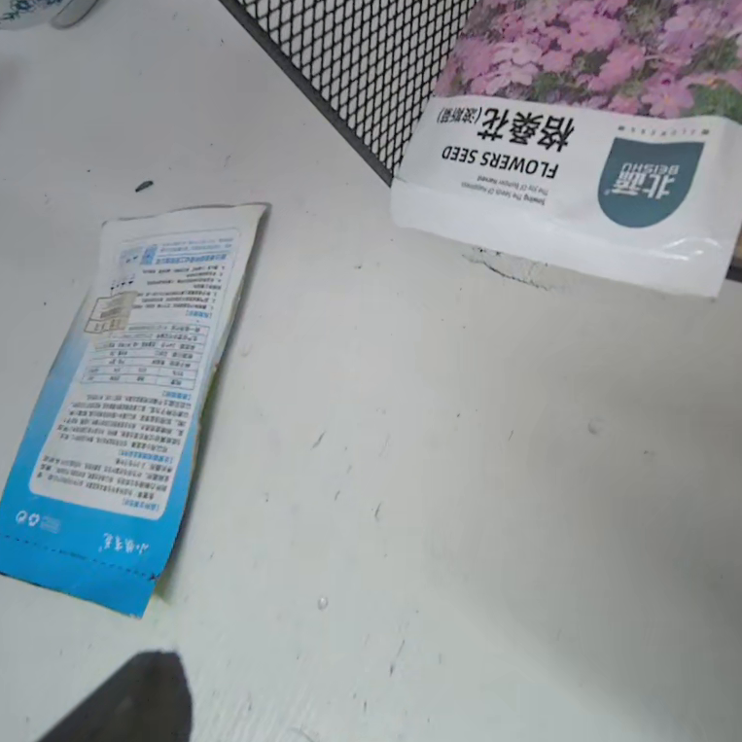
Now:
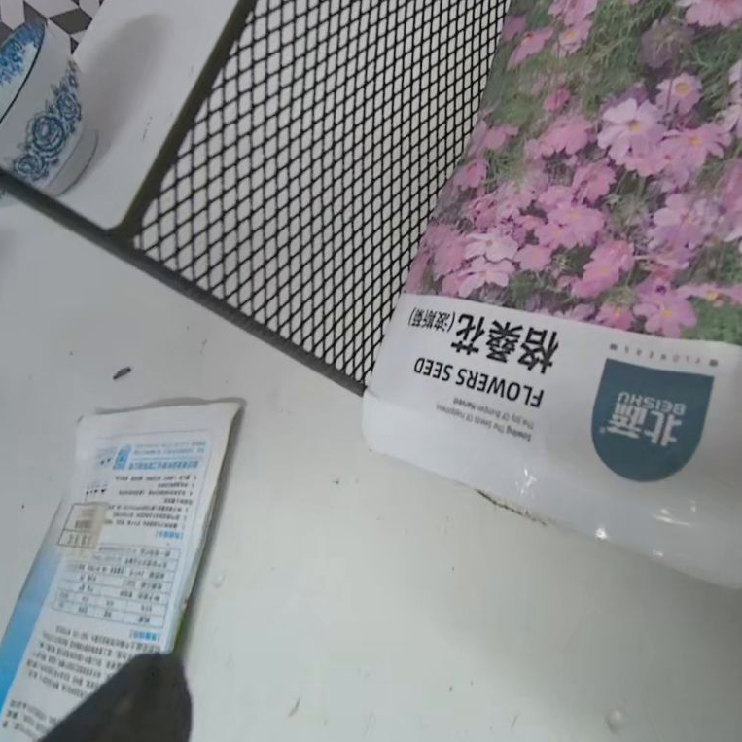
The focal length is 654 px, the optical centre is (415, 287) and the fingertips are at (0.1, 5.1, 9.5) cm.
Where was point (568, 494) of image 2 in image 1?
[573, 244]
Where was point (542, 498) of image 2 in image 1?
[550, 249]
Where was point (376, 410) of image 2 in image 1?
[405, 192]
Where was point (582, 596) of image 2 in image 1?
[573, 341]
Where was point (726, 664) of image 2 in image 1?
[689, 382]
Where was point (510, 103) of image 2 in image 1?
out of view
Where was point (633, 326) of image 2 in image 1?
[640, 111]
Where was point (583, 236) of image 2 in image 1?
[601, 42]
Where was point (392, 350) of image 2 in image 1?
[420, 144]
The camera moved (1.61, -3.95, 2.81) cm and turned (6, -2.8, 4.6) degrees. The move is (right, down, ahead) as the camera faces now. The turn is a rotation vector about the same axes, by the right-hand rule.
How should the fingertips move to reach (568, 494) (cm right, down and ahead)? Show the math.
Same point in image 1: (573, 244)
Lens distortion: small, but non-square pixels can throw off triangulation
Estimated depth ≈ 15.6 cm
Right of the camera ≈ 3.6 cm
Down from the camera ≈ 4.6 cm
Offset = (right, down, depth) − fingertips = (3.6, 4.6, 15.6) − (0.1, 5.1, 9.5) = (3.5, -0.5, 6.1) cm
Is that point where the fingertips would close? no
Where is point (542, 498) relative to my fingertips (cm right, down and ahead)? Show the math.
Same point in image 1: (550, 249)
Lens distortion: small, but non-square pixels can throw off triangulation
Estimated depth ≈ 15.9 cm
Right of the camera ≈ 3.1 cm
Down from the camera ≈ 4.8 cm
Offset = (right, down, depth) − fingertips = (3.1, 4.8, 15.9) − (0.1, 5.1, 9.5) = (3.0, -0.3, 6.4) cm
Is that point where the fingertips would close? no
